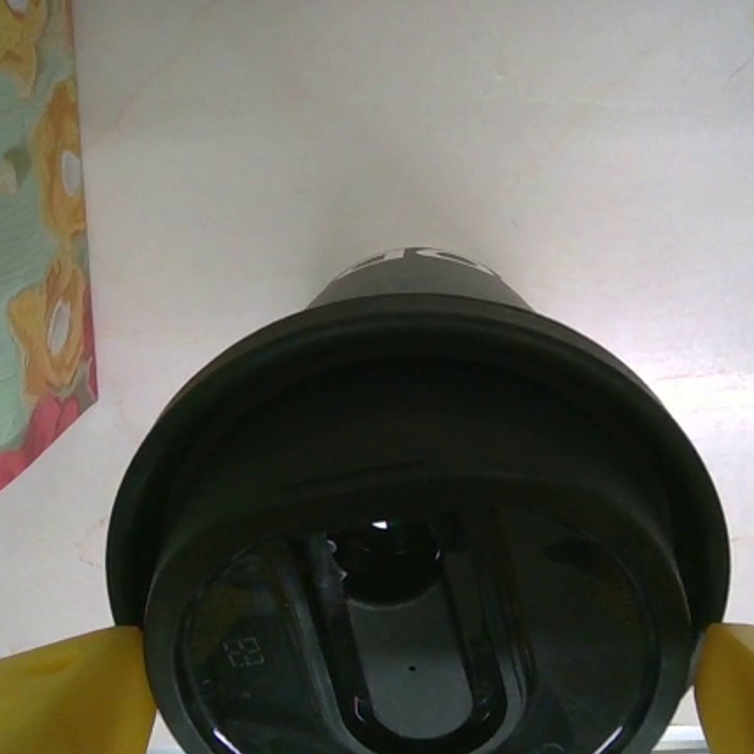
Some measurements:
From the end effector fingertips to the takeout coffee located at column 416, row 581 it is 2.4cm.
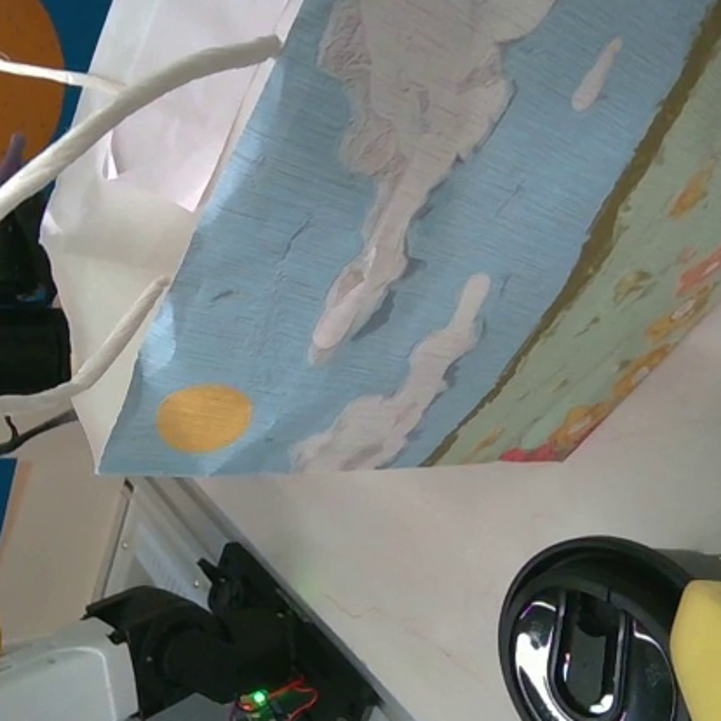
From the end effector fingertips to the takeout coffee located at column 603, row 659 it is 17.8cm.
